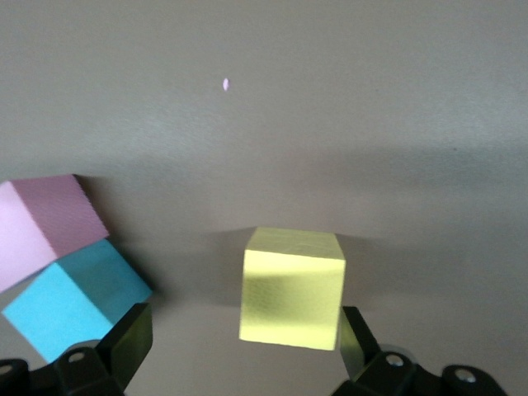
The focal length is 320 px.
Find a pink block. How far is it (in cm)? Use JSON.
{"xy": [50, 220], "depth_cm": 21.9}
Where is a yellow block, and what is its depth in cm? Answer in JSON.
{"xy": [294, 268], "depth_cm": 19.0}
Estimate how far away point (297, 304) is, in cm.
19.3
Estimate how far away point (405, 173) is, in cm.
23.7
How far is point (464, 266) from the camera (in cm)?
24.4
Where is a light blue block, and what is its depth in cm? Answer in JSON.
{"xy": [83, 293], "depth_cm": 21.3}
